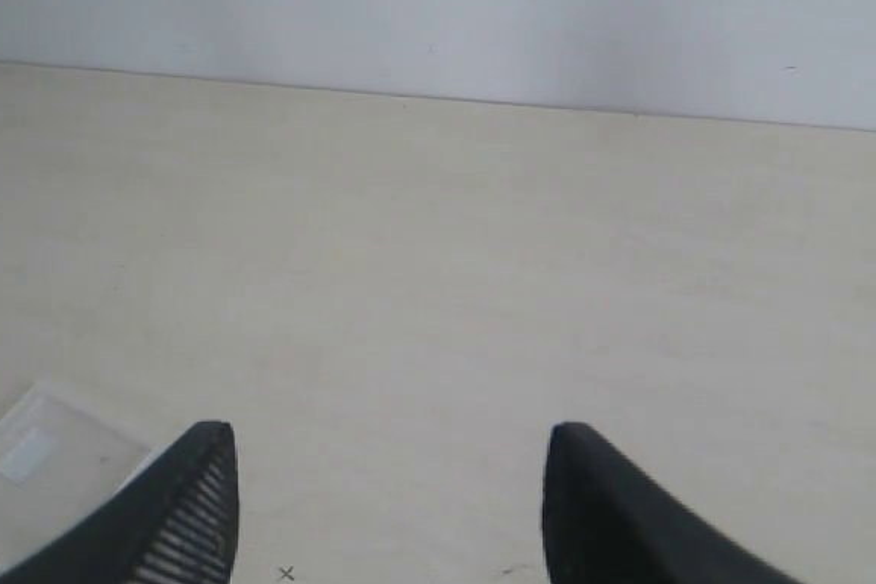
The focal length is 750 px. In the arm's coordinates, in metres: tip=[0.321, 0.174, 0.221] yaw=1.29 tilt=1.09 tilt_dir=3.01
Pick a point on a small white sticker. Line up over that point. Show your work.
Small white sticker: pixel (29, 455)
Where the gripper would land: below the image
Offset right in the image ≈ -0.290 m
Offset up in the image ≈ 0.162 m
Image right, in the arm's axes = (cos(yaw), sin(yaw)) = (cos(1.29), sin(1.29)) = (0.277, 0.961)
Image up, in the arm's axes = (-sin(yaw), cos(yaw)) = (-0.961, 0.277)
Move = offset right × image right + offset up × image up = -0.290 × (0.277, 0.961) + 0.162 × (-0.961, 0.277) = (-0.236, -0.234) m
New position = tip + move = (0.321, 0.174) + (-0.236, -0.234) = (0.085, -0.060) m
Distance to move = √((-0.236)² + (-0.234)²) = 0.332 m
Lined up already (within 0.02 m)? 0.332 ≥ 0.02, so no
